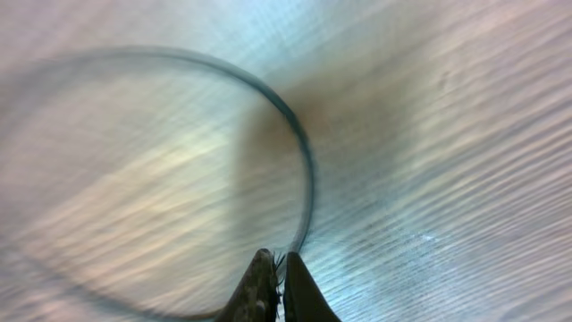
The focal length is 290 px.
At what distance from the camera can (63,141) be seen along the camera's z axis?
137 mm

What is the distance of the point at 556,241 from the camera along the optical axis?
0.14 meters

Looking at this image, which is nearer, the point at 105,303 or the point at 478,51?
the point at 478,51

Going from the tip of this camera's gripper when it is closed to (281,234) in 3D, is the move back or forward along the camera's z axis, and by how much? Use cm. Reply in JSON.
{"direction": "forward", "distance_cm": 5.0}

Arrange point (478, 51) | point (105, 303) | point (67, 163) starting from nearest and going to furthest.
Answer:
point (478, 51), point (67, 163), point (105, 303)

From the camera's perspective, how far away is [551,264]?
0.14 metres

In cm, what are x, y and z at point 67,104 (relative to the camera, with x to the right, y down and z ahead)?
(-10.0, -2.6, 13.3)

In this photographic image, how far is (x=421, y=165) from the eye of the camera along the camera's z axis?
13.2 centimetres

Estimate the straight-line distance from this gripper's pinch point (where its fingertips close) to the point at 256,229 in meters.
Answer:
0.05

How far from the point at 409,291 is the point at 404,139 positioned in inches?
3.16

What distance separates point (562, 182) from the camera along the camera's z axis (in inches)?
5.16

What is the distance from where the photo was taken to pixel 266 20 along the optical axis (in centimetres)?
11.9

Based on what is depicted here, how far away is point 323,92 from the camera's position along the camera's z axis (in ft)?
0.41

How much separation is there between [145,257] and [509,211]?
182 mm

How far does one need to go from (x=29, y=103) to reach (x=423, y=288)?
0.21 meters

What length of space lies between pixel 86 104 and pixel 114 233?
6.6 centimetres

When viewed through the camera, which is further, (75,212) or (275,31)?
(75,212)

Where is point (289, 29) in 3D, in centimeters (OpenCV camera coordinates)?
(0.2, -5.4, 12.0)

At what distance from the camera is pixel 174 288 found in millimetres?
156

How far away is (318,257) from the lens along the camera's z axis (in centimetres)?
14.7

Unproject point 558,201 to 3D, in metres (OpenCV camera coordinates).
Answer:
(0.127, 0.020, 0.133)

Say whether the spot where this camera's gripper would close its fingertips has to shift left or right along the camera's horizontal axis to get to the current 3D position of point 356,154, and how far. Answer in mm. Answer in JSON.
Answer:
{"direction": "right", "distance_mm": 33}

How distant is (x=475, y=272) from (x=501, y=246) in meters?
0.02

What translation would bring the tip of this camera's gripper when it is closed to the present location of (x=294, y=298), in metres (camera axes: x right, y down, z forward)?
(0.003, -0.004, -0.030)

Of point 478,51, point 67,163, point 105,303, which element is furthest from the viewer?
point 105,303

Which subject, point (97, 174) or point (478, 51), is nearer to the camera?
point (478, 51)

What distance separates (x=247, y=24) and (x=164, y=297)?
14.6cm
